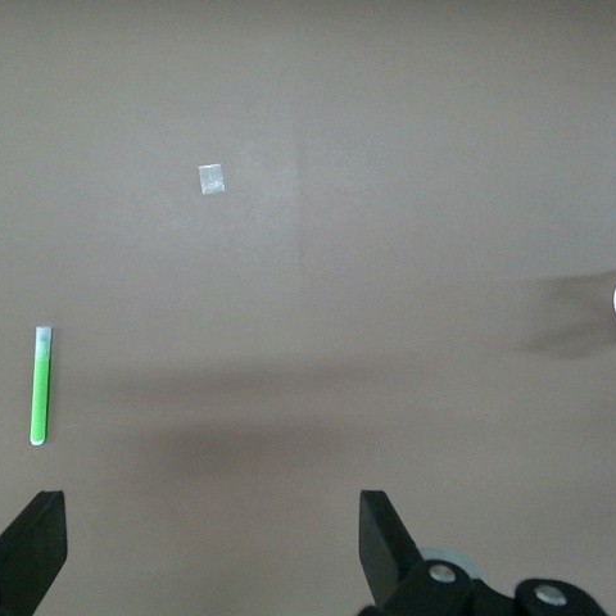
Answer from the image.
### What lateral offset do the fingertips have to make up to be aligned with the green pen located at (42, 333)?
a: left 211 mm
b: right 211 mm
a

### How far away along the pointing direction is the green pen located at (42, 333) from the gripper fingertips?
a: 379 mm
b: 186 mm
c: 91 mm
d: 44 mm
a

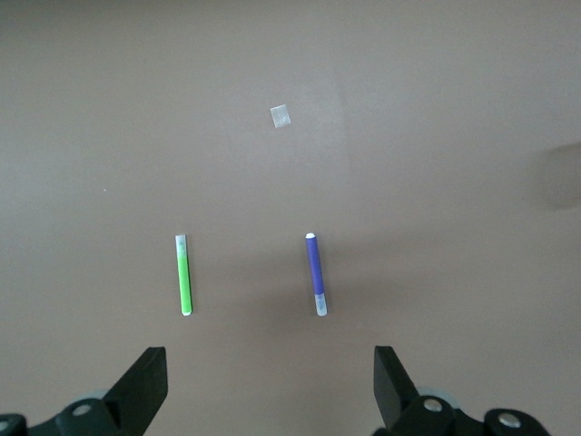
### What lateral offset do the fingertips have to make up to be aligned with the purple pen located at (311, 240)?
a: left 38 mm
b: right 38 mm
b

### How far away along the pointing direction is the purple pen located at (311, 240) from the gripper fingertips?
a: 578 mm
b: 382 mm
c: 252 mm
d: 166 mm
b

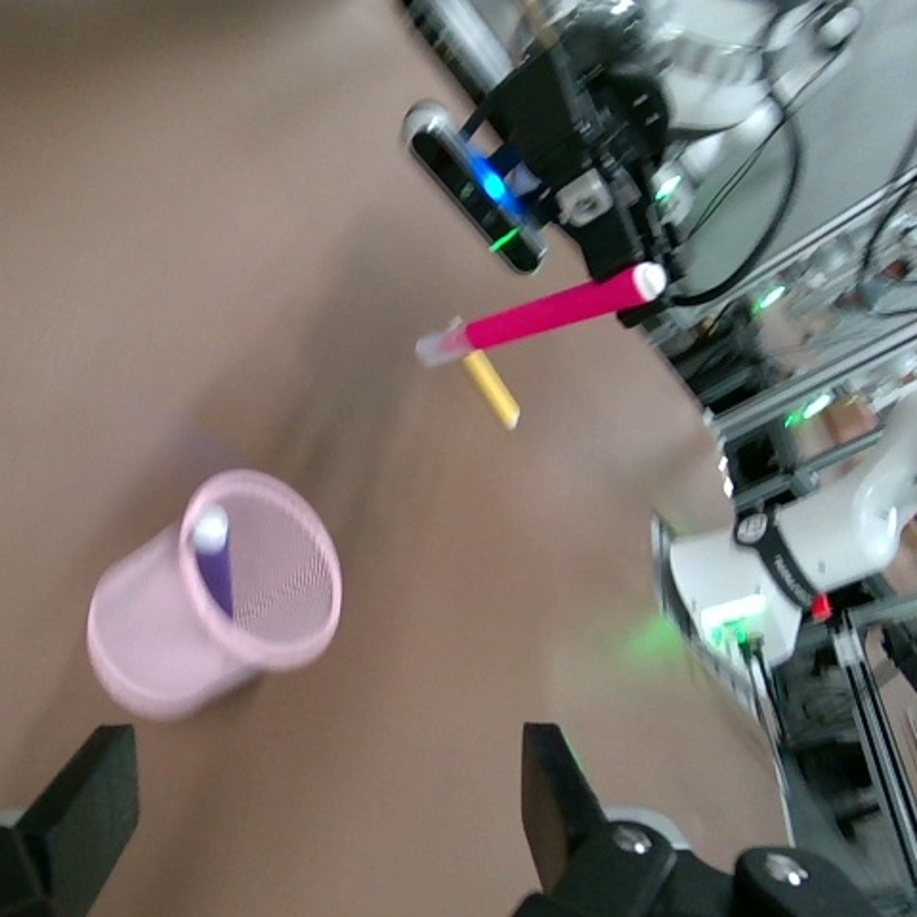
### What lateral offset do the fingertips have to make up to be aligned with the pink holder located at (165, 644)?
a: left 85 mm
b: right 85 mm
a

### How far away along the pointing direction is the pink holder located at (165, 644) from the gripper fingertips?
a: 286 mm
b: 164 mm
c: 54 mm
d: 94 mm
b

